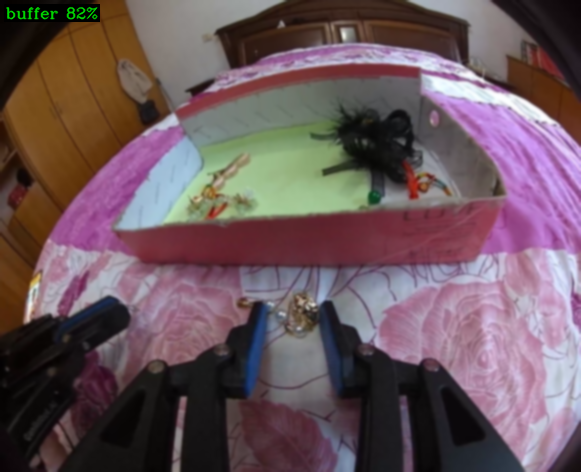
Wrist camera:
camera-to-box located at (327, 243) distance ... 10.7 centimeters
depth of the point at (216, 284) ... 14.2 centimeters
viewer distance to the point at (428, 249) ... 10.1 centimeters
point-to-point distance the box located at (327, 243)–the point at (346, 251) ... 1.2 centimeters
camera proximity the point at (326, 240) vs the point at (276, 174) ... The point at (326, 240)
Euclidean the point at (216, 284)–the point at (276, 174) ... 11.6 centimeters
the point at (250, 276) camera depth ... 13.8 centimeters
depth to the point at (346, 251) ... 11.2 centimeters
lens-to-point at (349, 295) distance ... 11.4 centimeters
